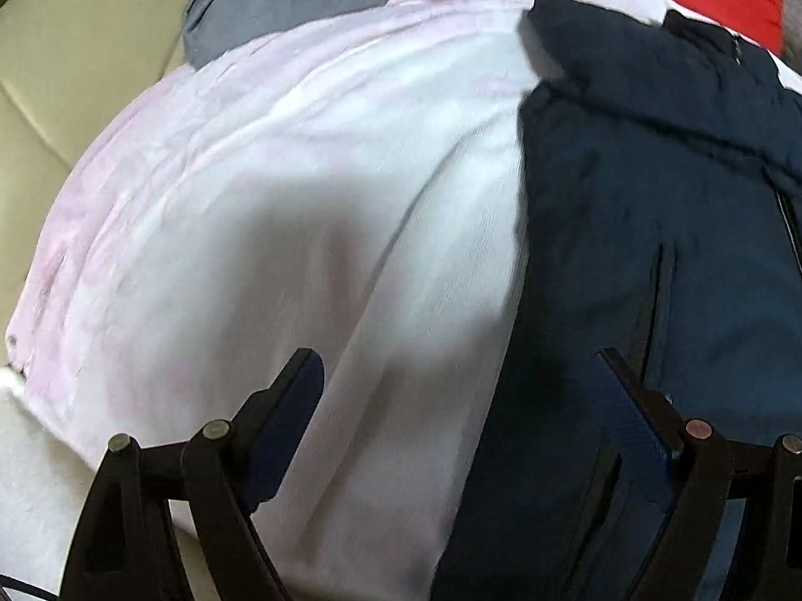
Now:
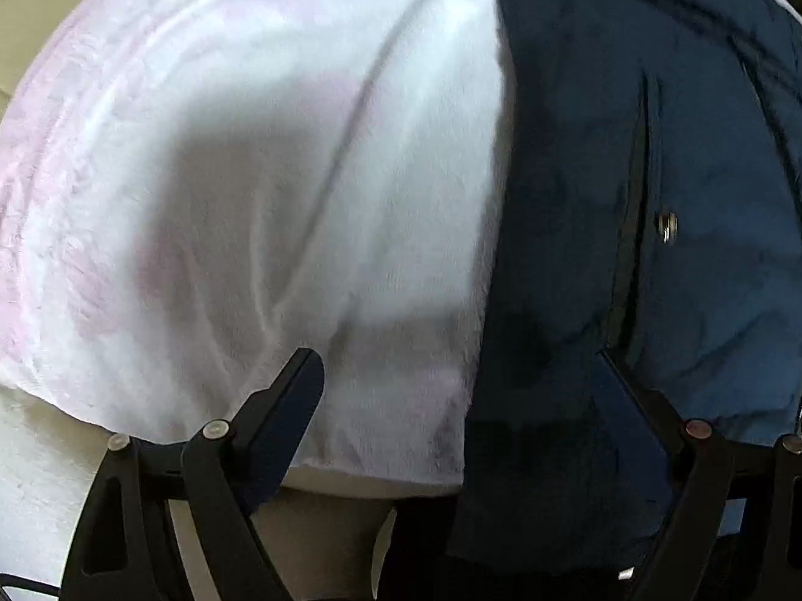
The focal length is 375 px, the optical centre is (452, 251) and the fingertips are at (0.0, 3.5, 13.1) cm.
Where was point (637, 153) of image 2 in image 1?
[639, 336]
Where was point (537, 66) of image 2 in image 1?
[548, 245]
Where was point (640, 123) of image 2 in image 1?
[648, 302]
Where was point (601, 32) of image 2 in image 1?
[622, 194]
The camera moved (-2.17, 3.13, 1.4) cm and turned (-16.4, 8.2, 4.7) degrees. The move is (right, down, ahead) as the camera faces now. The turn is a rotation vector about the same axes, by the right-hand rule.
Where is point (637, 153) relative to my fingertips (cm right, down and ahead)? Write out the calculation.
In image 1: (639, 336)
Lens distortion: noticeable, but triangulation still works here
Without the rotation = (639, 336) rotated by (16.4, -8.2, -4.7) degrees = (575, 213)
Parallax in x = 575 − 637 = -62 px
Pixels from centre = 575 − 452 = 123 px
Depth = (focal length × move right − pixels from centre × move ahead) ÷ parallax = (375 × (-2.17) − 123 × 1.4) ÷ (-62) = (-813.75 − 172.2) ÷ (-62) = -985.95 ÷ (-62) = 15.9 cm
Right of the camera ≈ 8.8 cm
Down from the camera ≈ -4.7 cm
Offset = (right, down, depth) − fingertips = (8.8, -4.7, 15.9) − (0.0, 3.5, 13.1) = (8.8, -8.2, 2.8) cm
If I closed now, would that point be between the fingertips? no
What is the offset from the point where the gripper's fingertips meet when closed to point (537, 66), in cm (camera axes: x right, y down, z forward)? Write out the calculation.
In image 1: (548, 245)
Lens distortion: too large to triangulate
Depth ≈ 15.9 cm
Right of the camera ≈ 4.1 cm
Down from the camera ≈ -8.8 cm
Offset = (right, down, depth) − fingertips = (4.1, -8.8, 15.9) − (0.0, 3.5, 13.1) = (4.1, -12.3, 2.8) cm
If I closed now, would that point be between the fingertips? no
